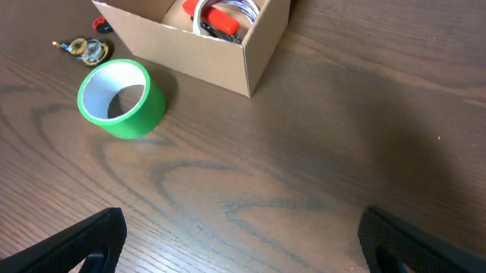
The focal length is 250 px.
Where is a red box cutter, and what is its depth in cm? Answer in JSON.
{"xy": [220, 20], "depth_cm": 31.8}
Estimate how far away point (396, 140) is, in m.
0.286
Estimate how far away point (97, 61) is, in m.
0.360
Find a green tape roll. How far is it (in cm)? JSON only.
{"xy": [120, 73], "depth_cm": 31.6}
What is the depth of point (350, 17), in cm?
35.5
